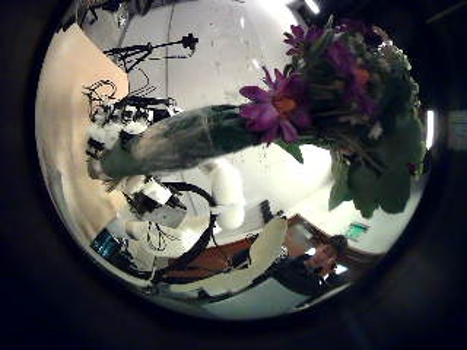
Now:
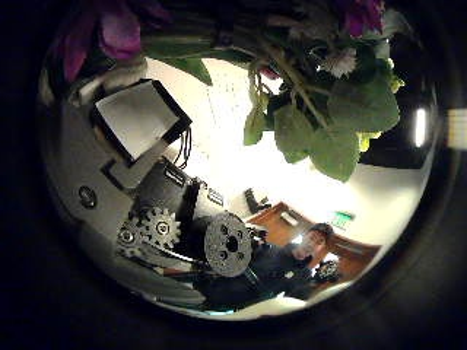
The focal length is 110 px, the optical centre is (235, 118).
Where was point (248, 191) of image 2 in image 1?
[265, 203]
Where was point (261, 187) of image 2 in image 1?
[277, 199]
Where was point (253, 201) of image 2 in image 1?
[268, 212]
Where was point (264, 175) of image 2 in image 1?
[282, 187]
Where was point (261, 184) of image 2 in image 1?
[279, 196]
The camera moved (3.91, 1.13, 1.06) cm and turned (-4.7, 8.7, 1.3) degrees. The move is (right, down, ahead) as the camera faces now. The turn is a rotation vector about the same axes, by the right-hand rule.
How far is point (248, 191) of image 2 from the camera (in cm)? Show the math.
In image 1: (265, 203)
Lens distortion: too large to triangulate
Depth ≈ 112.0 cm
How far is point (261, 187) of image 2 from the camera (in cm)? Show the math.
In image 1: (277, 199)
Lens distortion: too large to triangulate
Depth ≈ 125.0 cm
